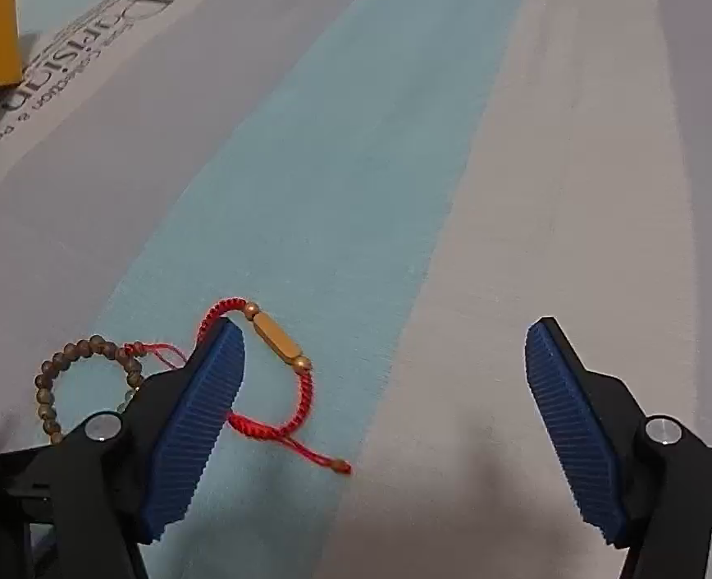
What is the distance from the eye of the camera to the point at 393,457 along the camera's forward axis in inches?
7.99

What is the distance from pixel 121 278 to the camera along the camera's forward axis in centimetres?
25.2

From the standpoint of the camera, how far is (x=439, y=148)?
297 millimetres

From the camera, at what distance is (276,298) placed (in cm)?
24.5

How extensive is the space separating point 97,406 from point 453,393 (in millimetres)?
165

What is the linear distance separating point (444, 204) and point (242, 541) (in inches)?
7.85

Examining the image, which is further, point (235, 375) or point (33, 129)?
point (33, 129)

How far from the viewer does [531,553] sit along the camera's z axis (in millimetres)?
178

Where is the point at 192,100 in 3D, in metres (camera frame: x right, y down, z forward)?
(-0.119, -0.130, 0.329)

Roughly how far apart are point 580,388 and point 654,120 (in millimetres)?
313

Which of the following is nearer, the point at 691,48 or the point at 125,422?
the point at 125,422

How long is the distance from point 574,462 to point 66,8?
1.990 feet

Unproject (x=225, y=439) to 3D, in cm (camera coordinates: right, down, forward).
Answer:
(-5.7, 6.7, 20.9)

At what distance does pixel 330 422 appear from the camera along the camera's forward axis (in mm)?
212

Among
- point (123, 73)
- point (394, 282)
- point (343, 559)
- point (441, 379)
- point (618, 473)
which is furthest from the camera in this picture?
point (123, 73)

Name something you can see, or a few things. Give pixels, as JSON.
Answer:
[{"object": "red cord bracelet", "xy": [279, 381]}]

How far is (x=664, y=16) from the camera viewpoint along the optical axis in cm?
38.7

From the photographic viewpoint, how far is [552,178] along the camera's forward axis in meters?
0.281
